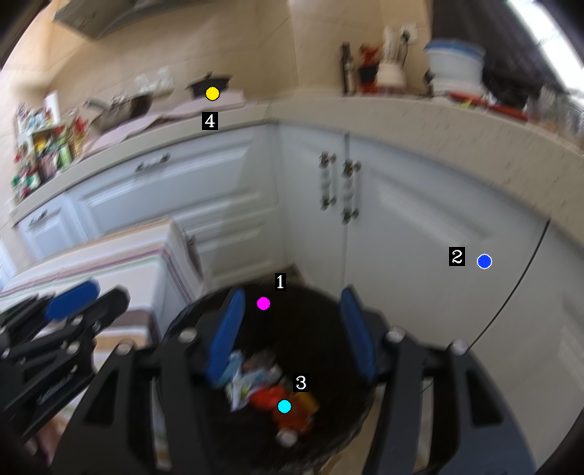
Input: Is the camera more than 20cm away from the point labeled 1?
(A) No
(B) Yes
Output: B
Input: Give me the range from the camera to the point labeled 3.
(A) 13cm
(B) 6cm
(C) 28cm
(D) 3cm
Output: C
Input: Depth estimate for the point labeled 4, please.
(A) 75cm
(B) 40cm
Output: A
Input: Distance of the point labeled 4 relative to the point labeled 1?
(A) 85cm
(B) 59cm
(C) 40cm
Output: A
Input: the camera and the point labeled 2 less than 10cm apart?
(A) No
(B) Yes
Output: A
